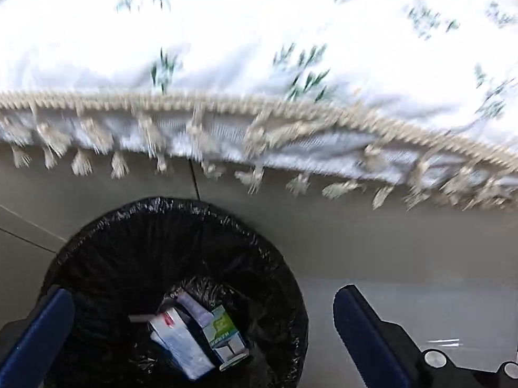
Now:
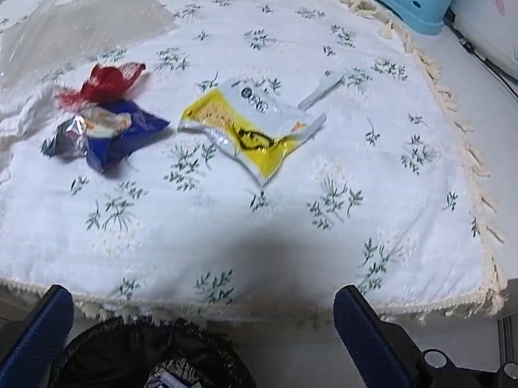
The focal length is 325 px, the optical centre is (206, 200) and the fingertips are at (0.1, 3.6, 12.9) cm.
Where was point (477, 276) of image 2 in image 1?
out of view
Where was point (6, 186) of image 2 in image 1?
out of view
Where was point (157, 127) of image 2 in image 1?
out of view
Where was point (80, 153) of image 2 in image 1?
out of view
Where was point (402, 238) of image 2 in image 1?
[510, 73]
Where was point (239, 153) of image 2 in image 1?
out of view
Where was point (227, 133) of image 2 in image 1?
out of view
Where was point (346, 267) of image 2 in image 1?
[460, 85]
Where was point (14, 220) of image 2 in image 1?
[18, 21]
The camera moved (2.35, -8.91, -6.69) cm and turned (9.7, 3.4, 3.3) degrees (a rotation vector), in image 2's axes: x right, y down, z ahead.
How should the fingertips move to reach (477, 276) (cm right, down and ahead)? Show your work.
In image 1: out of view, so can't triangulate
Estimated depth ≈ 18.5 cm
Right of the camera ≈ 21.5 cm
Down from the camera ≈ 6.0 cm
Offset = (right, down, depth) - fingertips = (21.5, 6.0, 18.5) - (0.1, 3.6, 12.9) = (21.4, 2.4, 5.6) cm
Between the fingers? no
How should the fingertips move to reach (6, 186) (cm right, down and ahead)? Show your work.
In image 1: out of view, so can't triangulate
Estimated depth ≈ 23.9 cm
Right of the camera ≈ -17.1 cm
Down from the camera ≈ -1.2 cm
Offset = (right, down, depth) - fingertips = (-17.1, -1.2, 23.9) - (0.1, 3.6, 12.9) = (-17.2, -4.8, 11.0) cm
Between the fingers? no
